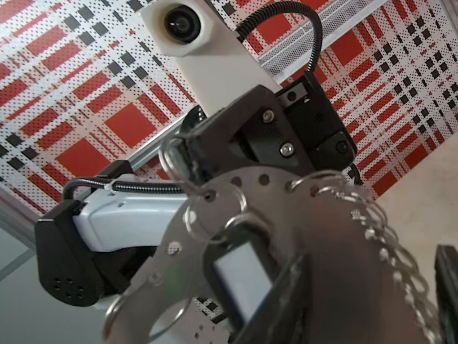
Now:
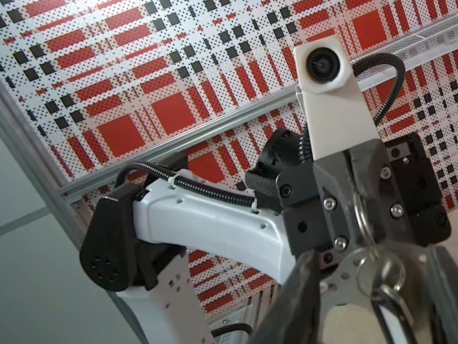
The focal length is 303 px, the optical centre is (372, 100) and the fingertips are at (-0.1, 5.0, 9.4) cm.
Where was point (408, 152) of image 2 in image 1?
[304, 92]
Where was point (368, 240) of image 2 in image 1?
[200, 180]
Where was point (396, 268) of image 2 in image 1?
[233, 199]
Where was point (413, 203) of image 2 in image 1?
[313, 139]
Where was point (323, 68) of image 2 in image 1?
[183, 27]
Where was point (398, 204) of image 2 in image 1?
[287, 143]
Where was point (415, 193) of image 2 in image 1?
[313, 129]
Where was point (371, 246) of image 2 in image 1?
[206, 185]
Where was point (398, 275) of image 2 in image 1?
[239, 209]
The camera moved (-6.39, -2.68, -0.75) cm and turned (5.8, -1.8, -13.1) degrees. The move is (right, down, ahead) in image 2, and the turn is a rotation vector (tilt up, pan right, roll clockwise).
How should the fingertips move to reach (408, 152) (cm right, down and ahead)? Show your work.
In image 1: (304, 92)
Lens distortion: small
With the camera's turn undone = (304, 92) rotated by (-5.8, 1.8, 13.1) degrees = (314, 108)
Disparity in x = 314 - 408 = -94 px
Pixels from centre = 314 - 372 = -58 px
Depth = (focal length · move right - pixels from centre · move ahead) / disparity = (303 · (-6.39) - (-58) · (-0.75)) / (-94) = (-1936.17 - 43.5) / (-94) = -1979.67 / (-94) = 21.1 cm
Right of the camera ≈ 2.5 cm
Down from the camera ≈ 3.4 cm
Offset = (right, down, depth) - fingertips = (2.5, 3.4, 21.1) - (-0.1, 5.0, 9.4) = (2.6, -1.6, 11.7) cm
Would closing now pinch that exact spot? no
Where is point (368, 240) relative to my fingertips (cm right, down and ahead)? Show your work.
In image 1: (200, 180)
Lens distortion: small
With the camera's turn undone = (200, 180) rotated by (-5.8, 1.8, 13.1) degrees = (191, 171)
Disparity in x = 191 - 368 = -177 px
Pixels from centre = 191 - 372 = -181 px
Depth = (focal length · move right - pixels from centre · move ahead) / disparity = (303 · (-6.39) - (-181) · (-0.75)) / (-177) = (-1936.17 - 135.75) / (-177) = -2071.92 / (-177) = 11.7 cm
Right of the camera ≈ -0.1 cm
Down from the camera ≈ 5.1 cm
Offset = (right, down, depth) - fingertips = (-0.1, 5.1, 11.7) - (-0.1, 5.0, 9.4) = (0.0, 0.1, 2.3) cm
Would closing now pinch that exact spot? no
